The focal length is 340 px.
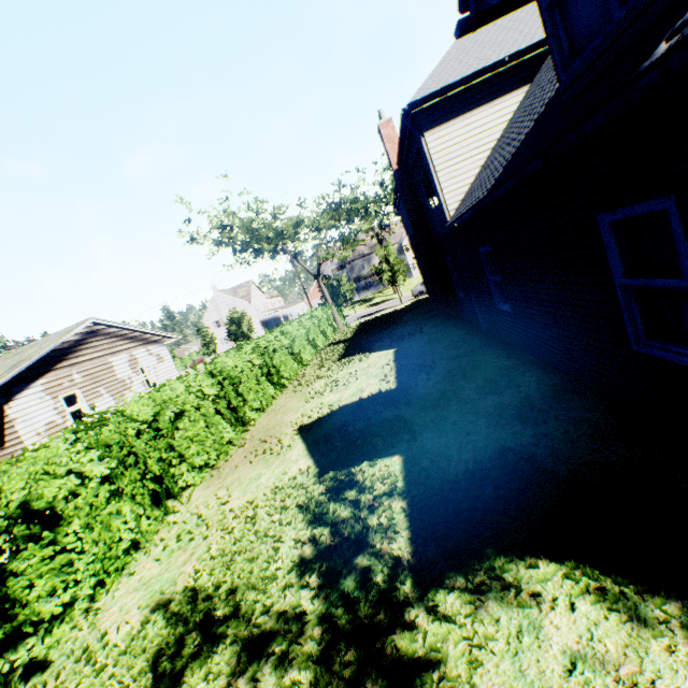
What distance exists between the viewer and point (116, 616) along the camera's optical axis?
4656 millimetres

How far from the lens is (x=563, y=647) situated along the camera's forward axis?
230 cm

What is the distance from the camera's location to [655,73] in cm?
208

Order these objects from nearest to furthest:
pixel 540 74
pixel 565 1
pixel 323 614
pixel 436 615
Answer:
pixel 436 615
pixel 323 614
pixel 565 1
pixel 540 74

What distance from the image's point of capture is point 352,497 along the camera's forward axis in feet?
17.2

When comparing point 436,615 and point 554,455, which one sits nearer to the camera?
point 436,615

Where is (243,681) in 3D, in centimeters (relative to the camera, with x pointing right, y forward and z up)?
(-90, 309, -303)

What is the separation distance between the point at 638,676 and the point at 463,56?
1347 cm

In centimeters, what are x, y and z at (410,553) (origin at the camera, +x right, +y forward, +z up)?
(71, 370, -225)

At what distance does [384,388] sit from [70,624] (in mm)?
7410

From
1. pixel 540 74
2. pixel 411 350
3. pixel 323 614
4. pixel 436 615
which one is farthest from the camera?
pixel 411 350

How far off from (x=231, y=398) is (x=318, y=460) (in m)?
4.79

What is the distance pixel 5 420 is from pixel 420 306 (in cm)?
2079

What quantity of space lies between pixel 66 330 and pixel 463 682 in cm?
2121

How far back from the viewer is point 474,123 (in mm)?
9742

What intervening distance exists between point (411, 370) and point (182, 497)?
6720 millimetres

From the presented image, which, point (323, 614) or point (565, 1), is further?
point (565, 1)

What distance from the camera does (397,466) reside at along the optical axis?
5598 millimetres

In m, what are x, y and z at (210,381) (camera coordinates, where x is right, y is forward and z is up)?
(-4.03, 10.37, -1.12)

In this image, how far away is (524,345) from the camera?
7.86 metres

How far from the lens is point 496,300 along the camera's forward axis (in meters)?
8.77

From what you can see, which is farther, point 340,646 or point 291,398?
point 291,398

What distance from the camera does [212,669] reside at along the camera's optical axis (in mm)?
3316
